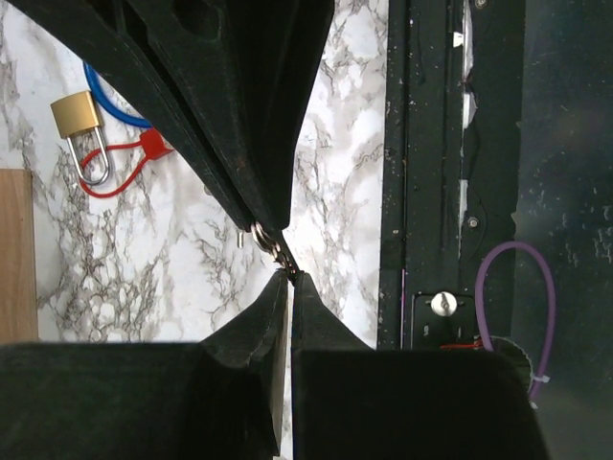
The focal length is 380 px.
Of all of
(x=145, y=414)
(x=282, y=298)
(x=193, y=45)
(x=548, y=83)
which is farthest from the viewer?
(x=548, y=83)

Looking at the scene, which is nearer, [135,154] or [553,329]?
[553,329]

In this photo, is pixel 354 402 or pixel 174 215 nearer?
pixel 354 402

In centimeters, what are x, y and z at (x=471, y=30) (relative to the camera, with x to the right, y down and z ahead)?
(18.0, -22.6, 41.2)

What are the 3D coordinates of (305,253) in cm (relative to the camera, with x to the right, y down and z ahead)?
(-0.5, 2.3, 46.2)

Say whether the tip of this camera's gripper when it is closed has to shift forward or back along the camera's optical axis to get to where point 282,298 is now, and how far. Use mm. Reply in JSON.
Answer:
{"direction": "back", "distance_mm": 37}

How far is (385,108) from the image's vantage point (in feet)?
1.427

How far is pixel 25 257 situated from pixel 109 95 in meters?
0.246

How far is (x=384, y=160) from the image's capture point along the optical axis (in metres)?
0.444

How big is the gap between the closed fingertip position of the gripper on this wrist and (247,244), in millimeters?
329

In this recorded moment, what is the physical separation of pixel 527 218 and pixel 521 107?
12.4 cm

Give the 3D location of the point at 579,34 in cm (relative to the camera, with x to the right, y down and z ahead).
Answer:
(29.1, -21.5, 39.9)

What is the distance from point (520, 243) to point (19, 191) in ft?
2.035

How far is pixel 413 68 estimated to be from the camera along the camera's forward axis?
1.394 ft

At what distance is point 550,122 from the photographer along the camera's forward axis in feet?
1.350

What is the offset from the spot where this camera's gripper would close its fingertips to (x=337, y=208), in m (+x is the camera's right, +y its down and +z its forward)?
(0.041, -0.050, 0.302)

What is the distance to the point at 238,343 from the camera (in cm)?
7.9

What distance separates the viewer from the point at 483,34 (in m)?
0.410

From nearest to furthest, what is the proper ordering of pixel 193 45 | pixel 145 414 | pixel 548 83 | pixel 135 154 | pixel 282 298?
1. pixel 145 414
2. pixel 193 45
3. pixel 282 298
4. pixel 548 83
5. pixel 135 154

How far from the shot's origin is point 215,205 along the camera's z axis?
470 mm

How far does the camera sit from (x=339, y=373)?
32mm

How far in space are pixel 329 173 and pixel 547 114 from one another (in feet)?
0.822

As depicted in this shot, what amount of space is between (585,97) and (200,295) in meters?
0.504

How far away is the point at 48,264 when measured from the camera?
50.8cm

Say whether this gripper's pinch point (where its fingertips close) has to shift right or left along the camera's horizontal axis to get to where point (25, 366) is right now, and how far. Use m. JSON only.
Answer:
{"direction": "left", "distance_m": 0.018}

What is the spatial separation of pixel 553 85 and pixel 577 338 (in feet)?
0.944
